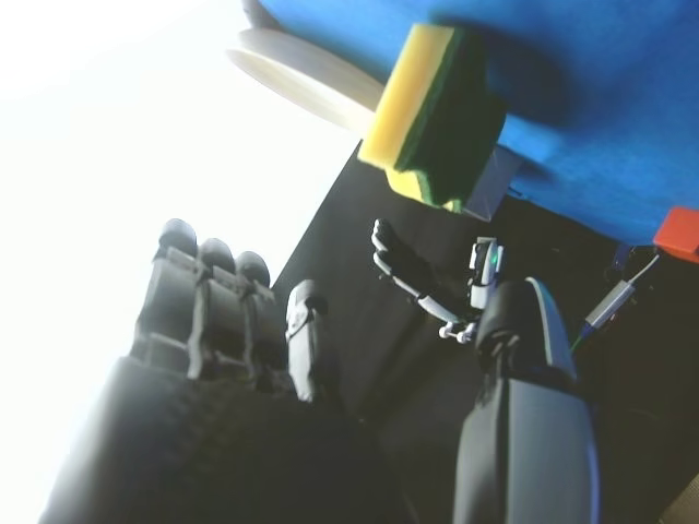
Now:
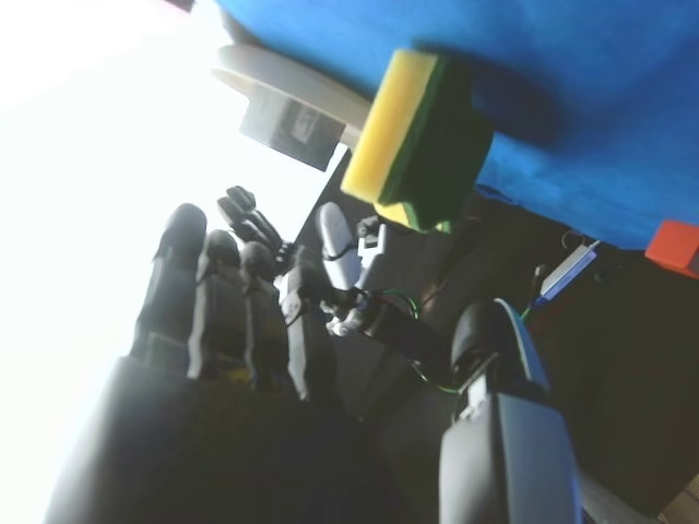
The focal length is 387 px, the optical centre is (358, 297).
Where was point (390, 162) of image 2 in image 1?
[407, 128]
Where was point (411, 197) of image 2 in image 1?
[425, 166]
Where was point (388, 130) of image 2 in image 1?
[405, 99]
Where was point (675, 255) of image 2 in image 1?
[683, 241]
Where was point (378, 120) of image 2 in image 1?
[396, 90]
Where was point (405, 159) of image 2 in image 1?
[421, 126]
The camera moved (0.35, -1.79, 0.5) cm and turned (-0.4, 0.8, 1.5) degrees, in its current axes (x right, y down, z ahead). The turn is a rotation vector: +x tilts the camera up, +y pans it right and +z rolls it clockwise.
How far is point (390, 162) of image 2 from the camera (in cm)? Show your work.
Same point in image 1: (407, 128)
Lens distortion: small
With the camera's turn undone = (407, 128) rotated by (0.4, -0.8, -1.5) degrees = (397, 124)
Shift in y = 124 - 162 = -38 px
Pixels from centre = 124 - 297 = -173 px
Depth = (focal length * move down - pixels from centre * move ahead) / shift = (387 * (-1.79) - (-173) * 0.5) / (-38) = (-692.73 - (-86.5)) / (-38) = -606.23 / (-38) = 16.0 cm
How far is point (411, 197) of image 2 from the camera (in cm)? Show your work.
Same point in image 1: (425, 166)
Lens distortion: small
With the camera's turn undone = (425, 166) rotated by (0.4, -0.8, -1.5) degrees = (416, 162)
Shift in y = 162 - 197 = -35 px
Pixels from centre = 162 - 297 = -135 px
Depth = (focal length * move down - pixels from centre * move ahead) / shift = (387 * (-1.79) - (-135) * 0.5) / (-35) = (-692.73 - (-67.5)) / (-35) = -625.23 / (-35) = 17.9 cm
